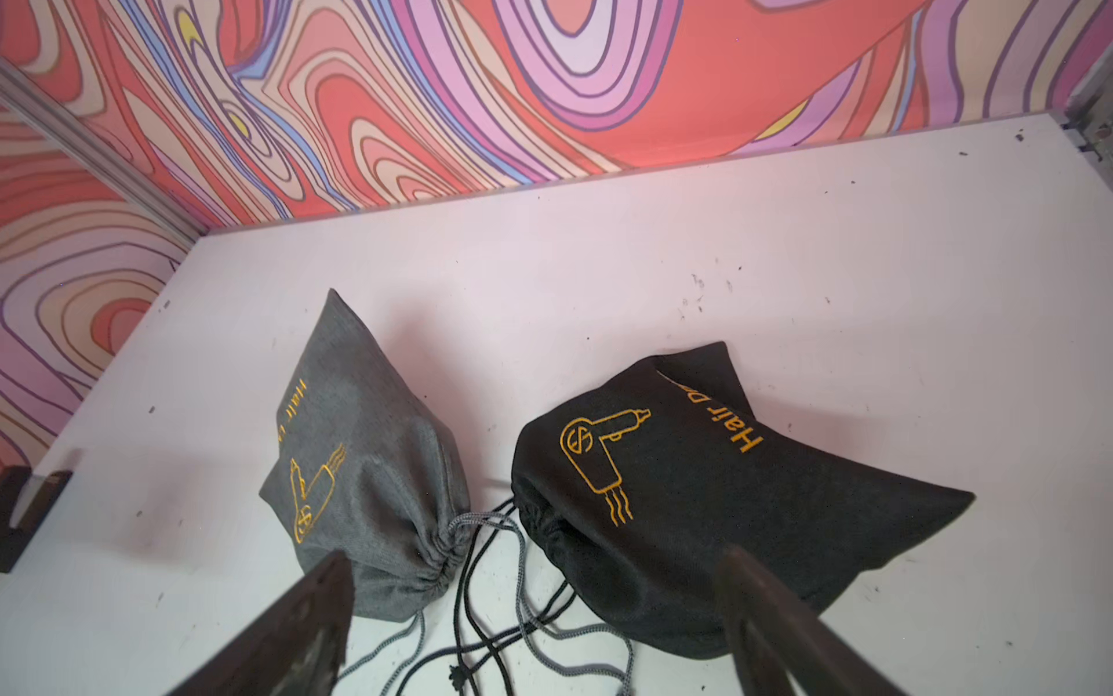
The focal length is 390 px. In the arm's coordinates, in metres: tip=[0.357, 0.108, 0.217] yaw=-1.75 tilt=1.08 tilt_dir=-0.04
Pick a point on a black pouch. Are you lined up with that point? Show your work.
Black pouch: at (651, 477)
Going straight down, the gripper lands at: (606, 606)
Gap right in the picture ≈ 0.033 m
Gap up in the picture ≈ 0.063 m
Picture right, in the arm's axes = (cos(yaw), sin(yaw)) = (cos(-1.75), sin(-1.75)) = (-0.178, -0.984)
Picture up, in the arm's axes = (-sin(yaw), cos(yaw)) = (0.984, -0.178)
Move = gap right · picture right + gap up · picture up = 0.033 · (-0.178, -0.984) + 0.063 · (0.984, -0.178) = (0.056, -0.044) m
Target = tip + move = (0.357, 0.108) + (0.056, -0.044) = (0.413, 0.064) m
Length of the move = √(0.056² + (-0.044)²) = 0.071 m
Lined up (within 0.02 m)? 0.071 ≥ 0.02, so no
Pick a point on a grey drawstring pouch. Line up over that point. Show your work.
Grey drawstring pouch: at (365, 486)
Going straight down, the gripper lands at: (606, 606)
Gap right in the picture ≈ -0.156 m
Gap up in the picture ≈ 0.064 m
Picture right, in the arm's axes = (cos(yaw), sin(yaw)) = (cos(-1.75), sin(-1.75)) = (-0.178, -0.984)
Picture up, in the arm's axes = (-sin(yaw), cos(yaw)) = (0.984, -0.178)
Move = gap right · picture right + gap up · picture up = -0.156 · (-0.178, -0.984) + 0.064 · (0.984, -0.178) = (0.091, 0.142) m
Target = tip + move = (0.357, 0.108) + (0.091, 0.142) = (0.448, 0.250) m
Length of the move = √(0.091² + 0.142²) = 0.169 m
Lined up to begin with (within 0.02 m)? 0.169 ≥ 0.02, so no
